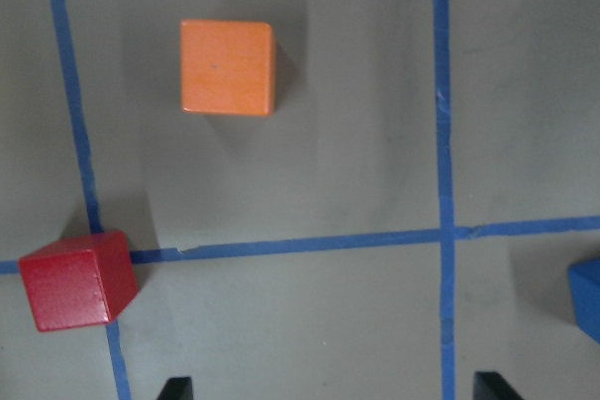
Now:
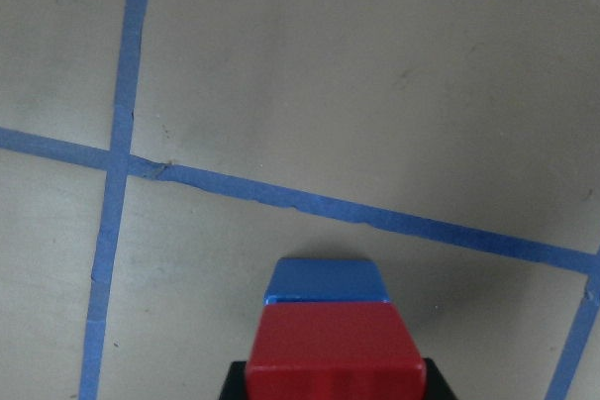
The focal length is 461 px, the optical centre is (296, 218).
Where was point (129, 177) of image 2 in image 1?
[456, 242]
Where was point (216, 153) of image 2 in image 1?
[513, 210]
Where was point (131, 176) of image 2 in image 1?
[457, 241]
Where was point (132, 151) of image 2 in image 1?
[456, 224]
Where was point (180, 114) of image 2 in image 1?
[485, 191]
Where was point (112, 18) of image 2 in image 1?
[429, 143]
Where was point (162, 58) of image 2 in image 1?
[467, 159]
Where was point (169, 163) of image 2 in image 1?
[483, 225]
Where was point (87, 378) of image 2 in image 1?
[446, 386]
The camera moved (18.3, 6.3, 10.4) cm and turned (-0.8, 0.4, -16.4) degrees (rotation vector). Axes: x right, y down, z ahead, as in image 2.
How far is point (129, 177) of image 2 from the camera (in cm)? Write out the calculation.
Match in image 1: (456, 242)
Lens distortion: small
Corrected for the turn = (456, 242) rotated by (0.8, -0.4, 16.4) degrees = (440, 279)
Disparity in x = 440 − 129 = 311 px
Pixels from centre = 440 − 296 = 144 px
Depth = (focal length × move right − pixels from centre × move ahead) ÷ disparity = (461 × 18.3 − 144 × 10.4) ÷ 311 = (8436.3 − 1497.6) ÷ 311 = 6938.7 ÷ 311 = 22.3 cm
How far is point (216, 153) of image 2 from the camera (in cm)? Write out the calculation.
Match in image 1: (513, 210)
Lens distortion: small
Corrected for the turn = (513, 210) rotated by (0.8, -0.4, 16.4) degrees = (503, 265)
Disparity in x = 503 − 216 = 287 px
Pixels from centre = 503 − 296 = 207 px
Depth = (focal length × move right − pixels from centre × move ahead) ÷ disparity = (461 × 18.3 − 207 × 10.4) ÷ 287 = (8436.3 − 2152.8) ÷ 287 = 6283.5 ÷ 287 = 21.9 cm
